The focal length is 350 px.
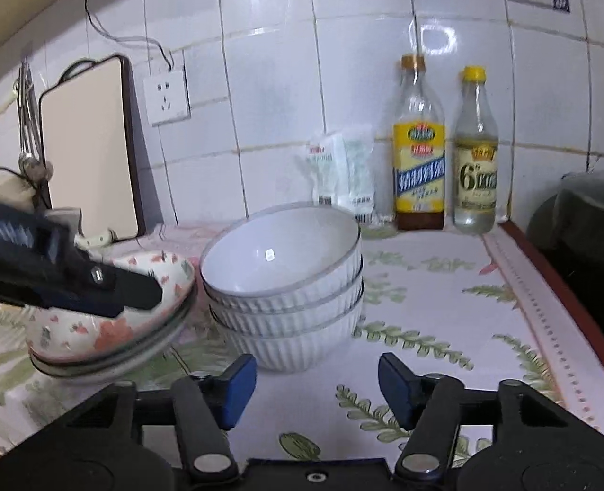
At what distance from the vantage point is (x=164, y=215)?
664mm

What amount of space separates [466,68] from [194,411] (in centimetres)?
52.6

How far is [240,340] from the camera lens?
0.743 feet

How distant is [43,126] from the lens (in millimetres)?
605

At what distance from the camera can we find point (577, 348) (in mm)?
231

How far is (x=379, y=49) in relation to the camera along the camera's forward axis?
0.47 m

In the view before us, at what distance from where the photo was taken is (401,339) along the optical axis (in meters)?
0.29

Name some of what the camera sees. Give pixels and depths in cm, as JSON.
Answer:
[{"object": "floral-clothed bench", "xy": [439, 286], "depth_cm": 35.8}]

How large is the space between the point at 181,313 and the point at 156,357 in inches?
2.12

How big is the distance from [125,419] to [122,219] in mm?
636

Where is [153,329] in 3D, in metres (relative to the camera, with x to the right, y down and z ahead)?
(-0.122, 0.066, 0.263)

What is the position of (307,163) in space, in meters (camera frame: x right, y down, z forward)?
(0.009, -0.127, 0.536)

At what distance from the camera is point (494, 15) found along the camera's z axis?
1.313 feet

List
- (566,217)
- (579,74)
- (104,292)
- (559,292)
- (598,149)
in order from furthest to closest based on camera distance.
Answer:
(598,149), (579,74), (566,217), (559,292), (104,292)

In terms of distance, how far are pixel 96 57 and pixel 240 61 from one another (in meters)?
0.32

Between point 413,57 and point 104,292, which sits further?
point 413,57

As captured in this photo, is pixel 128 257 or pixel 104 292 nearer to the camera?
pixel 104 292

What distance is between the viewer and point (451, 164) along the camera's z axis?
0.51 metres
